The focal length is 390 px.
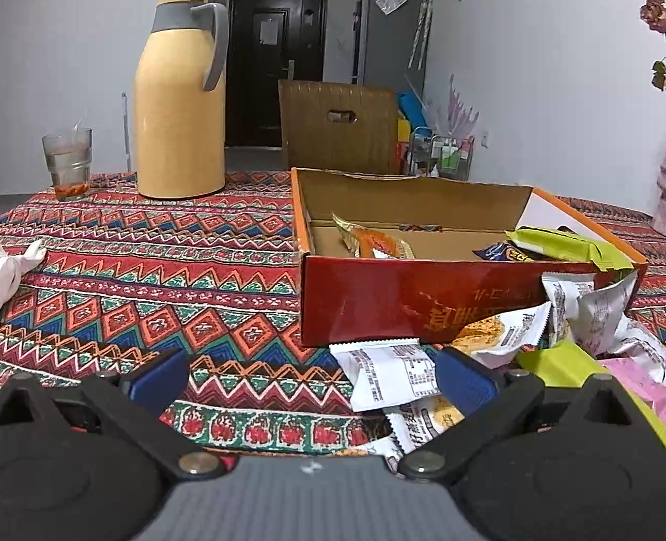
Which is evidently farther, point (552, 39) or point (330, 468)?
point (552, 39)

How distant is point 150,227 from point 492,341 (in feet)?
1.229

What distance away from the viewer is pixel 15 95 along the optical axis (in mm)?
2008

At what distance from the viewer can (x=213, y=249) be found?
14.80 inches

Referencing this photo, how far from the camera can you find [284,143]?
107.2cm

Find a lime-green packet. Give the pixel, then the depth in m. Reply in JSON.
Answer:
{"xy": [572, 243], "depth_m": 0.291}

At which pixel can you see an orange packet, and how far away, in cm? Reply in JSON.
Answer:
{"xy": [373, 243], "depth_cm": 35.6}

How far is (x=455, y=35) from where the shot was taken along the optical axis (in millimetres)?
2046

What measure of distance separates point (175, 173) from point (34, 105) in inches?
110.85

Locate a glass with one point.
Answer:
[66,163]

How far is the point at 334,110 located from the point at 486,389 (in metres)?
1.128

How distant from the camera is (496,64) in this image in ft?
5.276

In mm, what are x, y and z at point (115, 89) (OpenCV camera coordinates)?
(-1493, -1248, 2155)

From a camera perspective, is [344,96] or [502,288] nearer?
[502,288]

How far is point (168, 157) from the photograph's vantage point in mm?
479

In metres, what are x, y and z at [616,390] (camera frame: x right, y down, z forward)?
(0.075, 0.032, 0.078)

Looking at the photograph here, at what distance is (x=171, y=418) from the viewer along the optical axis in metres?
0.188

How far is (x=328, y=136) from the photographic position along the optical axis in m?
1.106

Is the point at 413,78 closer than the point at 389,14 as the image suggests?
No

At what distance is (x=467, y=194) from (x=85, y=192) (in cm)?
56.1

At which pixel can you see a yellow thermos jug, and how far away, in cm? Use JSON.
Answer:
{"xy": [180, 95], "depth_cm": 44.4}
